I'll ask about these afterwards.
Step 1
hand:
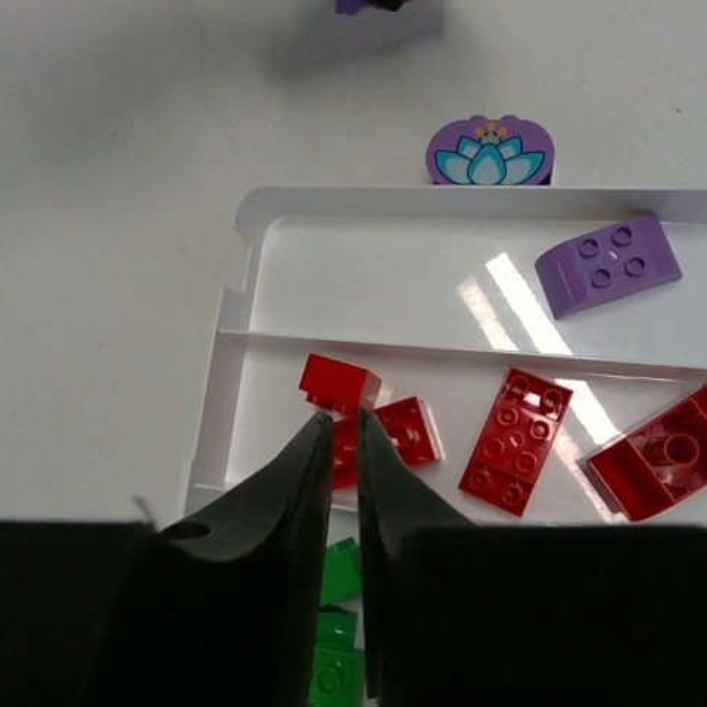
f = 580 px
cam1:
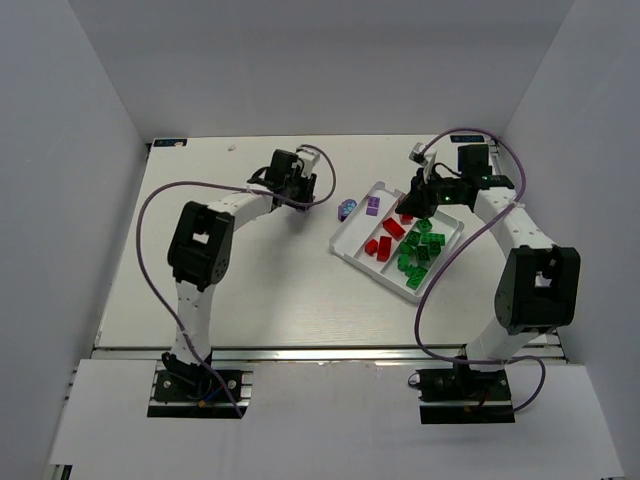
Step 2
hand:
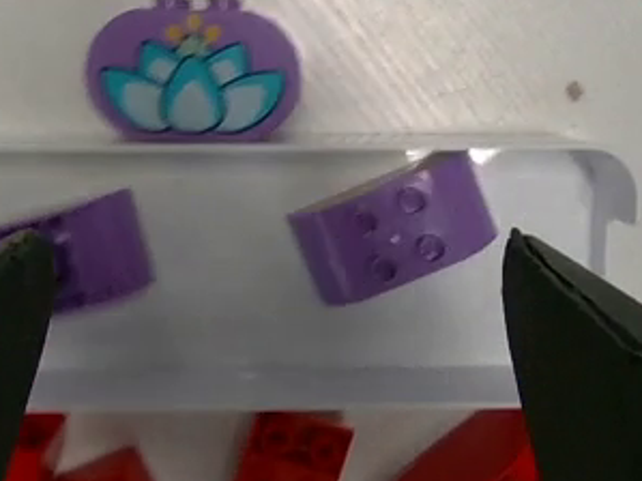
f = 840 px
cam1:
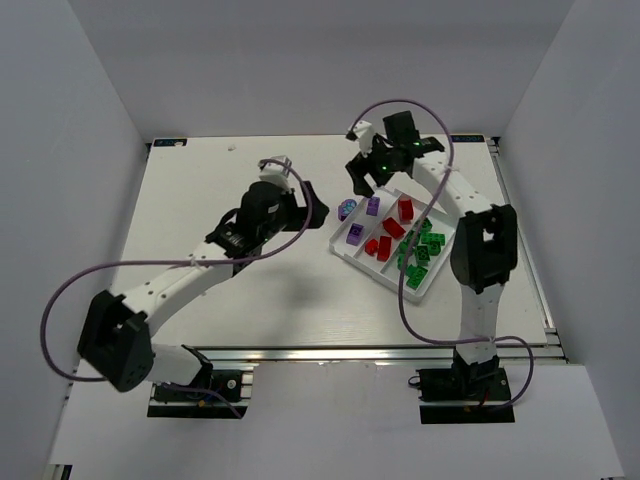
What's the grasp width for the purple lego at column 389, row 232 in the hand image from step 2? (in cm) 3.2
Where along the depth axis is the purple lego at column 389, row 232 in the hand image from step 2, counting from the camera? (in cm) 26.0
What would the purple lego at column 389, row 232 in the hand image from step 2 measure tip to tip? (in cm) 6.1
